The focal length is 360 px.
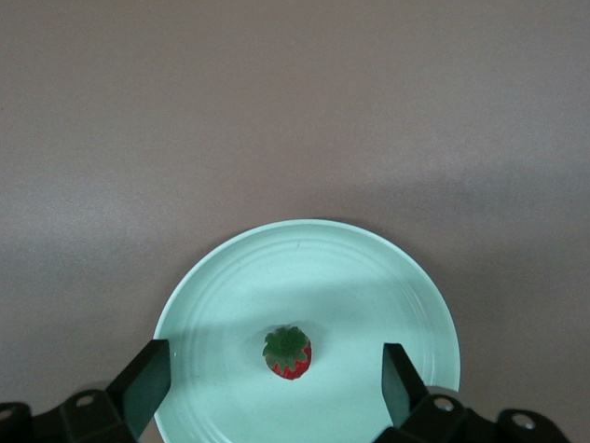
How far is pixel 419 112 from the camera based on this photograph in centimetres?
25.1

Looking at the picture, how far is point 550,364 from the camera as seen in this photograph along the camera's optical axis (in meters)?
0.259

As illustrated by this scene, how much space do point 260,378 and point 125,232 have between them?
0.447 ft

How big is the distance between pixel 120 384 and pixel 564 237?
29.2 cm

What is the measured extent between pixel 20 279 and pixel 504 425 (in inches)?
11.25

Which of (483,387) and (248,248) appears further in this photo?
(483,387)

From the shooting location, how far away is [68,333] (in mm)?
247

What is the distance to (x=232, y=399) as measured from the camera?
0.247 m

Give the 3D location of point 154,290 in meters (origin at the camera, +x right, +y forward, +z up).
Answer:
(-0.097, 0.248, -0.047)

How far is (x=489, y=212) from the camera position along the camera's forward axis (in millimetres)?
255

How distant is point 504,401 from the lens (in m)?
0.259

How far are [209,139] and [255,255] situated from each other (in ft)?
0.278

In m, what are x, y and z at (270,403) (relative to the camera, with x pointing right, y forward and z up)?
(-0.017, 0.249, -0.127)

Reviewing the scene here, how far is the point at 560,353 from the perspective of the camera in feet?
0.851

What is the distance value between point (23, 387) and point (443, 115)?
1.134 ft

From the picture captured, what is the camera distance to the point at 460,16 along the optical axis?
250 millimetres

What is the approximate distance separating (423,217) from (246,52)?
0.166m

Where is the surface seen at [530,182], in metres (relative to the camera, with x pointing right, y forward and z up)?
(0.169, 0.255, 0.028)

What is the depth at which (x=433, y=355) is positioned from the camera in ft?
0.786
